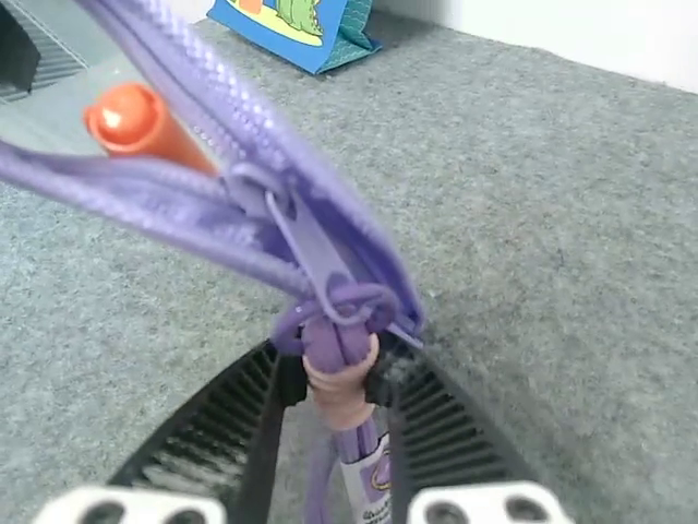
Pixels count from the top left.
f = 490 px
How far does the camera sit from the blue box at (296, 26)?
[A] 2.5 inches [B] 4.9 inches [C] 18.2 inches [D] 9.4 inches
[C]
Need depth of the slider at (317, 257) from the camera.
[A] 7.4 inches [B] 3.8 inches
[B]
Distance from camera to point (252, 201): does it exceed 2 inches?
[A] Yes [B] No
[A]
